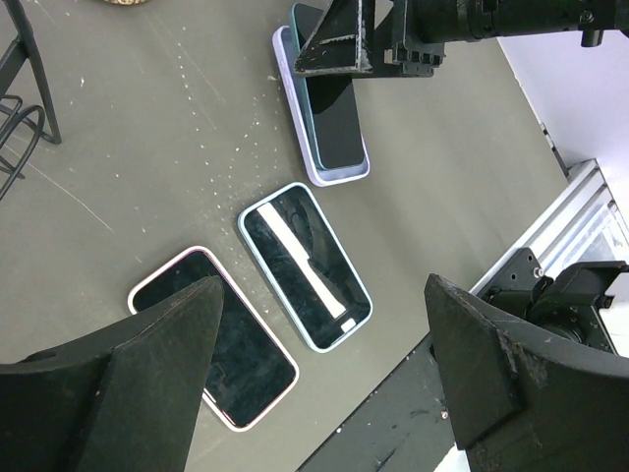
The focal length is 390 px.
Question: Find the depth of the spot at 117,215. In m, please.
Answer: 0.30

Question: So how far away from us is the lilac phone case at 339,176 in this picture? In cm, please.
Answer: 38

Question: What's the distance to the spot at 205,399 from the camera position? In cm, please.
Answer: 31

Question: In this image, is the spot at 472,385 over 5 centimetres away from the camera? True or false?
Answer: true

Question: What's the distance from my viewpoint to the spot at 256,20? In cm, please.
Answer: 37

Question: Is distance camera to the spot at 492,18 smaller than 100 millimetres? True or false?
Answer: false

